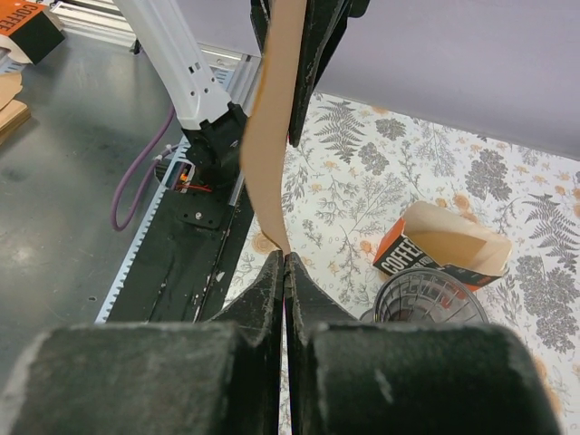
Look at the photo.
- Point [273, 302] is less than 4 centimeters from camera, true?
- no
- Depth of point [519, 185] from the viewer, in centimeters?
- The depth is 66.5 centimeters.
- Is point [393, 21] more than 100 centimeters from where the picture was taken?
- no
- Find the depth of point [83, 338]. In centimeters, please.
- About 3.3 centimeters.
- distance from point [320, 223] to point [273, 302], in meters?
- Best guess: 0.492 meters.
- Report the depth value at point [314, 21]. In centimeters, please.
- That's 14.1 centimeters.
